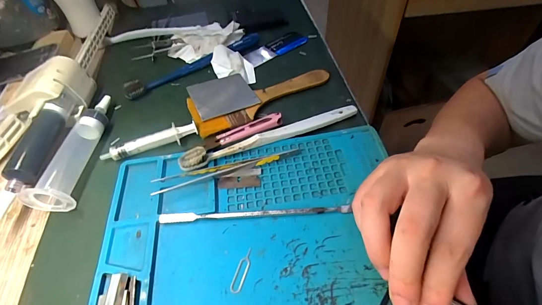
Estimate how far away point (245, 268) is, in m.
0.22
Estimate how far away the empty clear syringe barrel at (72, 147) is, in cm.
29.1
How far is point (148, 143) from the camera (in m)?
0.29
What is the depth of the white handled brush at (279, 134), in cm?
29.1
